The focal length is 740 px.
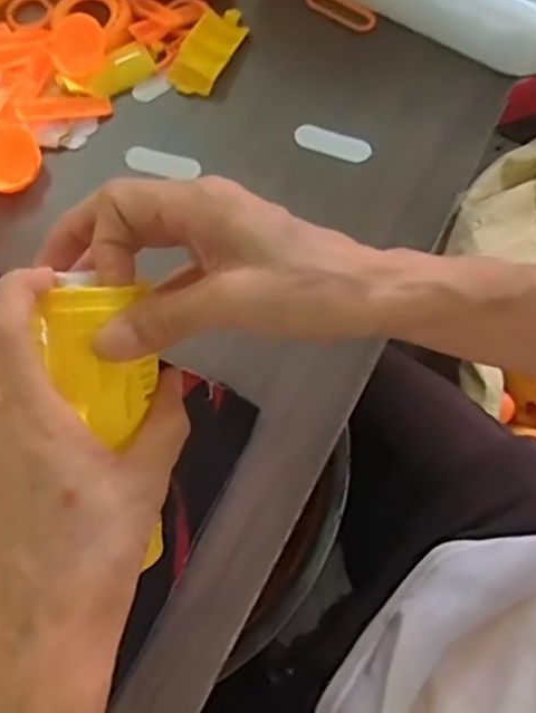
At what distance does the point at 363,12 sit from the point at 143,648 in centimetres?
43.5

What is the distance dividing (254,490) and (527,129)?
3.706 feet

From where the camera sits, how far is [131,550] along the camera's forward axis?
0.276 meters

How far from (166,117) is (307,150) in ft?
0.327

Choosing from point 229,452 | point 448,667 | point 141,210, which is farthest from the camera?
point 229,452

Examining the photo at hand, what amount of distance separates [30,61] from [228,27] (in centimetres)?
14.0

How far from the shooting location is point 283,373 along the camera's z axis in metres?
0.426

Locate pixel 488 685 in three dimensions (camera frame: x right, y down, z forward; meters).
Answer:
(0.093, 0.139, 0.328)

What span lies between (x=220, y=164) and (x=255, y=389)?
6.40 inches

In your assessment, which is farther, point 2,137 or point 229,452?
point 2,137

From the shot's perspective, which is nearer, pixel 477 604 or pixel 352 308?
pixel 352 308

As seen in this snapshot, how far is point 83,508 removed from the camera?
0.266 meters

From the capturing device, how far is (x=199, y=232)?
0.279 meters

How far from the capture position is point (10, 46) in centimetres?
49.5

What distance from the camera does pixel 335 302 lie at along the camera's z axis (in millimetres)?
277

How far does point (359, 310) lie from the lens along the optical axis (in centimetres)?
28.0

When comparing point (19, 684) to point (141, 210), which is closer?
point (19, 684)

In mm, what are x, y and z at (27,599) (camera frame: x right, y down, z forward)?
(-82, 83, 258)

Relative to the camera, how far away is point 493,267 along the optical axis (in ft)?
1.006

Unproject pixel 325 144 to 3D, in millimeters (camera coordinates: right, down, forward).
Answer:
(38, -142, 486)

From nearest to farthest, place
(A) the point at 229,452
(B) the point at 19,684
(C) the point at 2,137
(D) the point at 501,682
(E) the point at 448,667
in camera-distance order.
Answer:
(B) the point at 19,684
(D) the point at 501,682
(E) the point at 448,667
(A) the point at 229,452
(C) the point at 2,137

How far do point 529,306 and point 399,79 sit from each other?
252 mm

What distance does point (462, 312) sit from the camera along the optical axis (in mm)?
300
